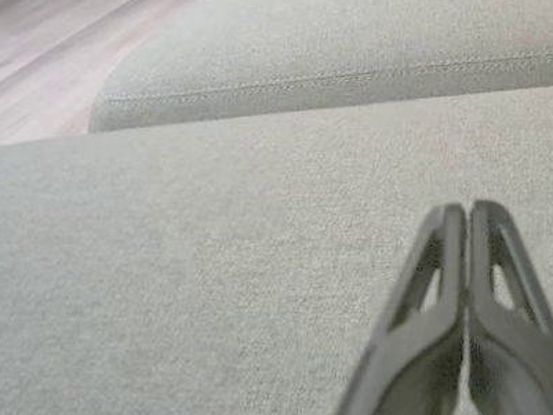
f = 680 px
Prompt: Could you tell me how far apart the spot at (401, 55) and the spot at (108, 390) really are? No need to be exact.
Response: About 42 centimetres.

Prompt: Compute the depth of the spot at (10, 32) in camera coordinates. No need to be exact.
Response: About 260 centimetres.

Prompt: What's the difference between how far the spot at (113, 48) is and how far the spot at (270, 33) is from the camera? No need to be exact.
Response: About 144 centimetres.

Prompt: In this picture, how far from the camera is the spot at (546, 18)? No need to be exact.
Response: About 57 centimetres.

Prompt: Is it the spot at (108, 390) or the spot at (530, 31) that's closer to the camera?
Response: The spot at (108, 390).

